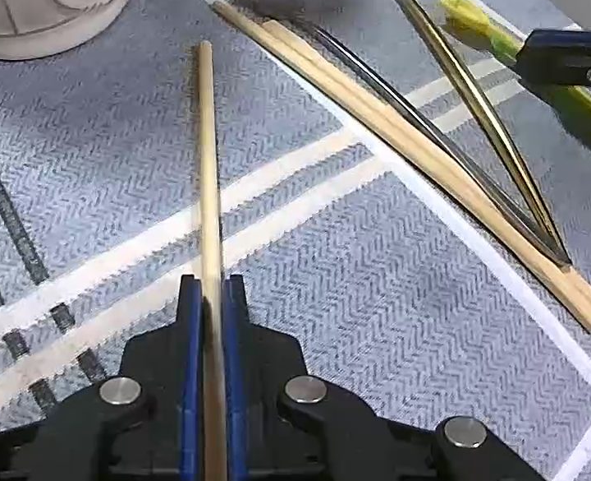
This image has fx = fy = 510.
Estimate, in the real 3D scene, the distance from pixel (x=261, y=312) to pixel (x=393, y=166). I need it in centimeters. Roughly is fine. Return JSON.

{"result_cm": 7}

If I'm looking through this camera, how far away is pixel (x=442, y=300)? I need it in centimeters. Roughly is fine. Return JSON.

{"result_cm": 15}

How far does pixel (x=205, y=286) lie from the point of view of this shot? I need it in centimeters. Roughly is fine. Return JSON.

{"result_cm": 13}

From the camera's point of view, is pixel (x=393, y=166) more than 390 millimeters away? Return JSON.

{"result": false}

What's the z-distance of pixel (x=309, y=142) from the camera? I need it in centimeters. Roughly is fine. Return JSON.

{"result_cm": 17}

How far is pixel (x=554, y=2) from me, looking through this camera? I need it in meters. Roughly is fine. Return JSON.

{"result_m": 0.31}

